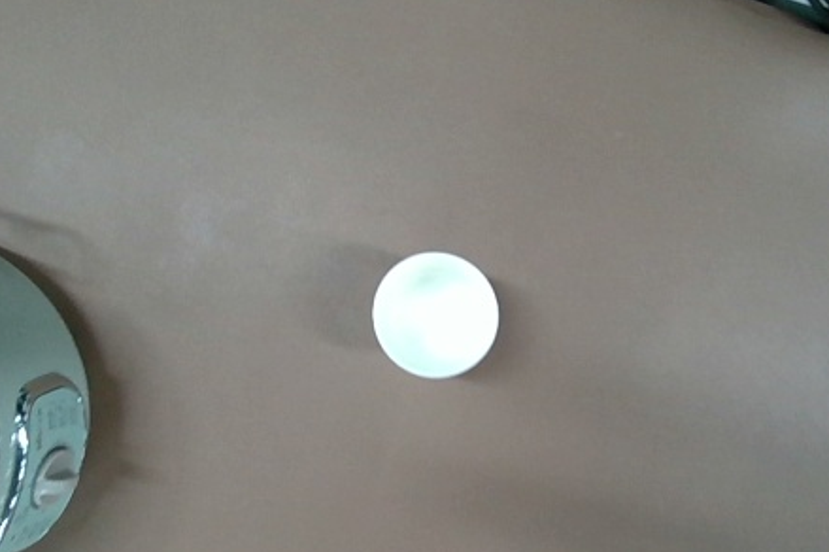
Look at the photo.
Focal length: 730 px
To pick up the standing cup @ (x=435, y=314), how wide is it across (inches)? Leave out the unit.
3.1
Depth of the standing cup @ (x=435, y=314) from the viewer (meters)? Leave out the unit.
0.467
